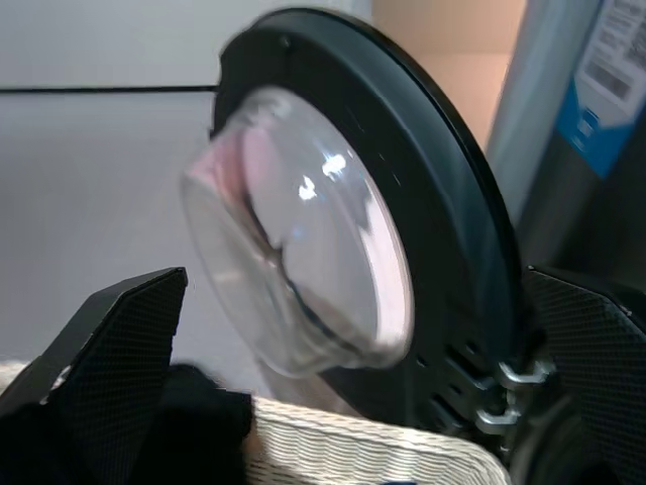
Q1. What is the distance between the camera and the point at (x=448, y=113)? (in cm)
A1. 22.7 cm.

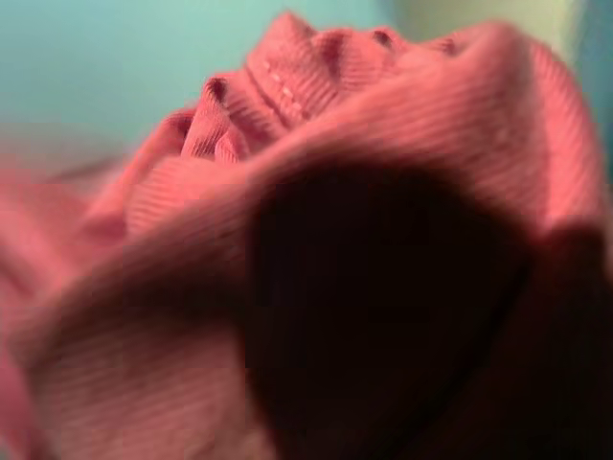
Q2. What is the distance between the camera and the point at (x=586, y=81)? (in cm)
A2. 22.2 cm.

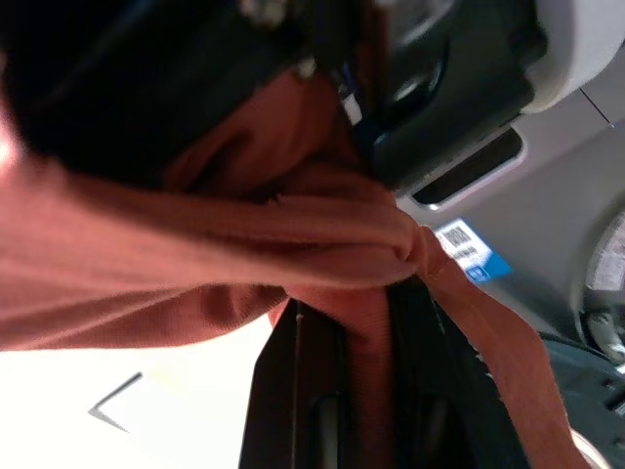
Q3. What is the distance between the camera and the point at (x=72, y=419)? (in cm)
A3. 139.0 cm.

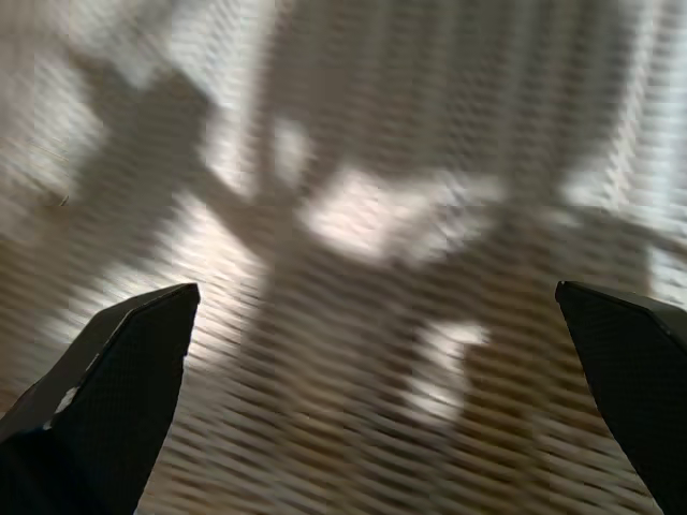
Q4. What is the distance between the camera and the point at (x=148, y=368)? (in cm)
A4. 8.2 cm.

